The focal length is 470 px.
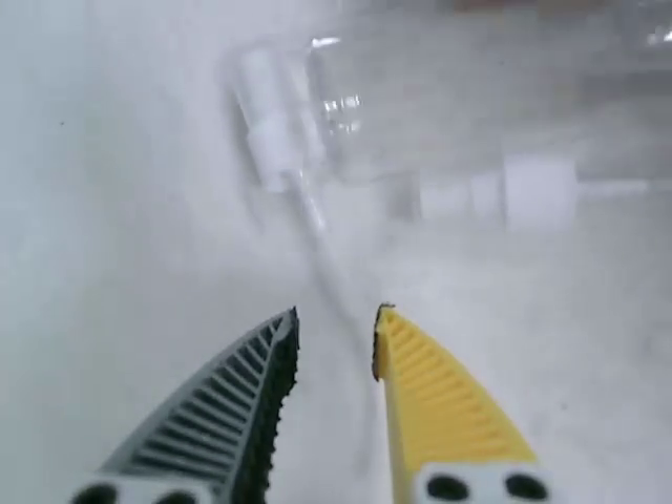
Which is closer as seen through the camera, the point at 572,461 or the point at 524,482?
the point at 524,482

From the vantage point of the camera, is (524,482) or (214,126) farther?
(214,126)

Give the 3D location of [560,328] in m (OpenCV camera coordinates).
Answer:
(0.067, 0.023, 0.144)

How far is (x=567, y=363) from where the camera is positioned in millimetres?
143

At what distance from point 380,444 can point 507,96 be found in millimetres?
119

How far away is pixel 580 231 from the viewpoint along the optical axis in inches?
5.63

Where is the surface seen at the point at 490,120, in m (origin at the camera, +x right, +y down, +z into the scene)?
(0.048, -0.041, 0.149)

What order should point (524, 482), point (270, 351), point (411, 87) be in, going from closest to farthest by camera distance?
point (524, 482)
point (270, 351)
point (411, 87)

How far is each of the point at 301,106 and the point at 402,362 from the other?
0.096 meters

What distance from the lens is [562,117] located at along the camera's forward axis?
144mm

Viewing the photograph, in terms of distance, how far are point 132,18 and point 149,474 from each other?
0.546 feet

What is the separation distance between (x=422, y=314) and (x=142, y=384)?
0.355 feet

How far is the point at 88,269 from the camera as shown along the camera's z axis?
187 mm

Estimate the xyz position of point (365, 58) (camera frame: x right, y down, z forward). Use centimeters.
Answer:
(0.9, -6.4, 15.8)

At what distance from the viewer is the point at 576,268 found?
0.469ft

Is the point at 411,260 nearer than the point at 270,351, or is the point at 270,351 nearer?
the point at 270,351

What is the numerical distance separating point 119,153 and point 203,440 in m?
0.132

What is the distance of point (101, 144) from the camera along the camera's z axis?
0.601ft

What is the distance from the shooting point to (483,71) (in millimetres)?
149

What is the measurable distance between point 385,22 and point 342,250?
76 millimetres

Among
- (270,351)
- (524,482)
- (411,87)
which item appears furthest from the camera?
(411,87)

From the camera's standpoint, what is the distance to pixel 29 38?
0.193m

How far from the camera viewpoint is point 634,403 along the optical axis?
0.456 ft
